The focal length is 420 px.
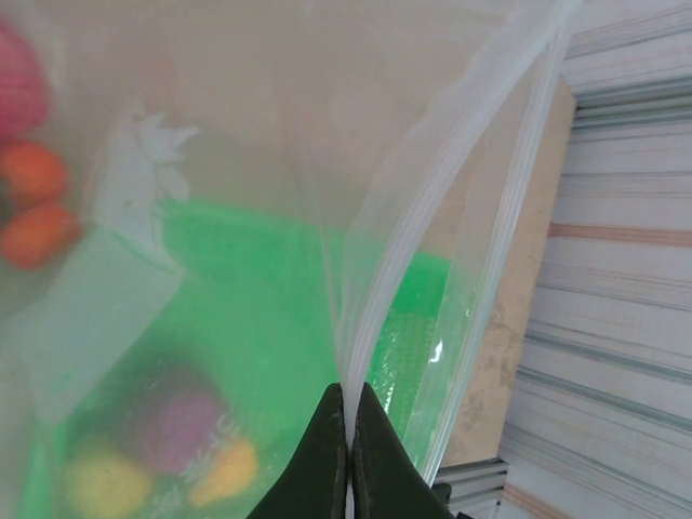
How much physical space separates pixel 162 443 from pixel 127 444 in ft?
0.084

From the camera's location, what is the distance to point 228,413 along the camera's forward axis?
0.361 meters

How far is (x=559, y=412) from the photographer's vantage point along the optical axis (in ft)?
2.532

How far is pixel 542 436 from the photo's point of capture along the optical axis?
781 mm

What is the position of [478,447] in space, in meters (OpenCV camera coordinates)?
(0.235, 0.328, 0.721)

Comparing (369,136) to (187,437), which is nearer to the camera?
(187,437)

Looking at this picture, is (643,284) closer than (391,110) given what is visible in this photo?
No

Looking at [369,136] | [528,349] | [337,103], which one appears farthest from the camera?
[528,349]

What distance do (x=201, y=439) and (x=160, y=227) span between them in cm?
17.3

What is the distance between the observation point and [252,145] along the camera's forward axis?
0.376 metres

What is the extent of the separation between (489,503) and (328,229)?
0.652 m

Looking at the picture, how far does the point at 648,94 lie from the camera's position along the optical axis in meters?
0.769

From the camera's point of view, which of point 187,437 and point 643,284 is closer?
point 187,437

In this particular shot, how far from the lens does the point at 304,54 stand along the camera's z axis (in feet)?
1.313

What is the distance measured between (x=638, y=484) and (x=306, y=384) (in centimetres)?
61.5

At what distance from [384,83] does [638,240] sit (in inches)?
22.93

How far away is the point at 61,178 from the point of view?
282 mm

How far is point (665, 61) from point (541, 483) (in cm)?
76.5

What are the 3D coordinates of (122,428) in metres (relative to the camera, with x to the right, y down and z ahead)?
(-0.158, 0.124, 0.302)

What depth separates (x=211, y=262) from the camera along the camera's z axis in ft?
1.164

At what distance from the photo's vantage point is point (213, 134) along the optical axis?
351mm

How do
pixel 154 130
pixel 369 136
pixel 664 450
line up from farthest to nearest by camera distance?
pixel 664 450, pixel 369 136, pixel 154 130

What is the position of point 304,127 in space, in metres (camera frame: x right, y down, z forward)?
(-0.036, -0.126, 0.410)
